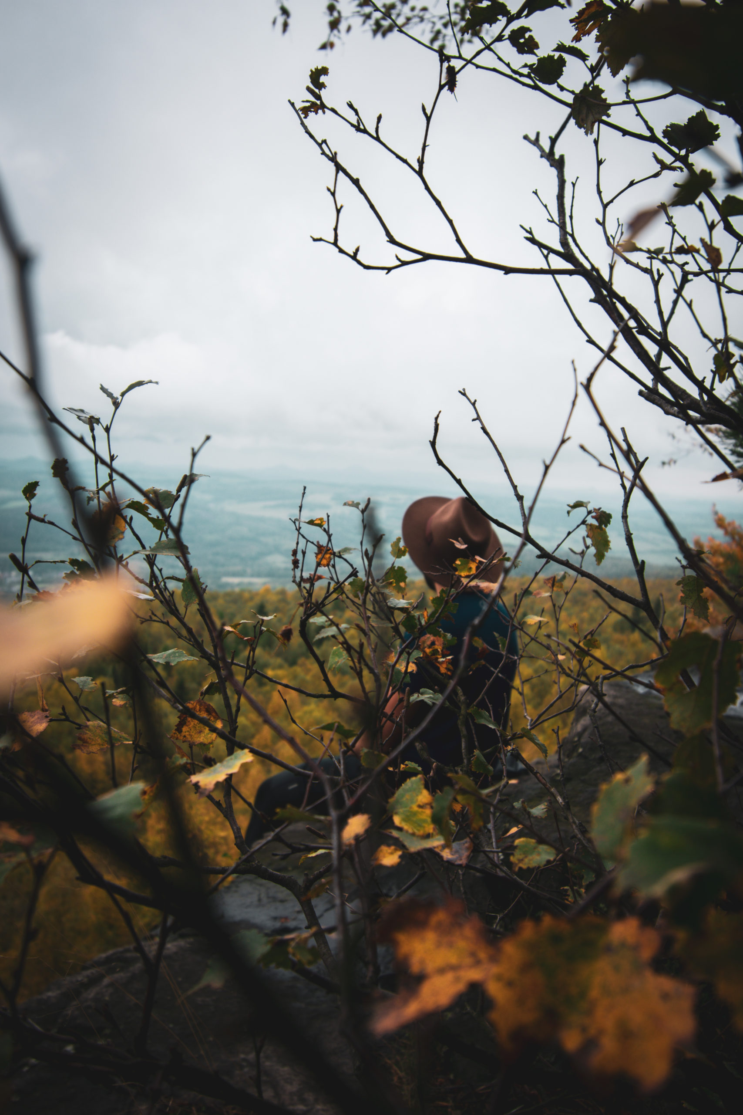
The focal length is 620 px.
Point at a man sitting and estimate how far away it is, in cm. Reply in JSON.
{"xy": [479, 670], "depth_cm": 155.5}
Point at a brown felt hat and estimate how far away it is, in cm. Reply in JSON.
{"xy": [448, 536], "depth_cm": 163.9}
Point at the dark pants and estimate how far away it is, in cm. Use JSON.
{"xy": [299, 786], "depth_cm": 183.0}
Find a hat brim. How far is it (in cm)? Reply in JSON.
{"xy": [421, 545], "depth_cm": 191.7}
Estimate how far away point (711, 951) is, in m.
0.438
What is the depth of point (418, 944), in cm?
49.1
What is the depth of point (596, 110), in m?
0.849
